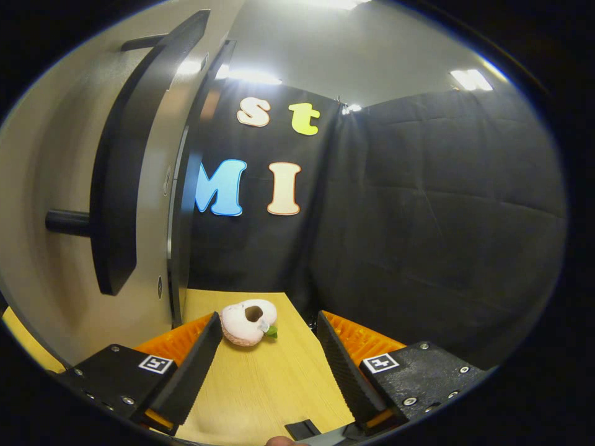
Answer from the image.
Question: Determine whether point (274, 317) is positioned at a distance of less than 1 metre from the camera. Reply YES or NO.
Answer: YES

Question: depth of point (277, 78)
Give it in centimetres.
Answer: About 100.8 centimetres from the camera.

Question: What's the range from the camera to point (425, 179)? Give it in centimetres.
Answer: Depth: 67.0 centimetres.

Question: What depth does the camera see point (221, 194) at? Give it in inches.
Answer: Estimated at 31.5 inches.

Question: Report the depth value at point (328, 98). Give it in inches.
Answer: Somewhere near 44.2 inches.

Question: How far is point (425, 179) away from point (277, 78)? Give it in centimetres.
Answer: I'd say 116.3 centimetres.

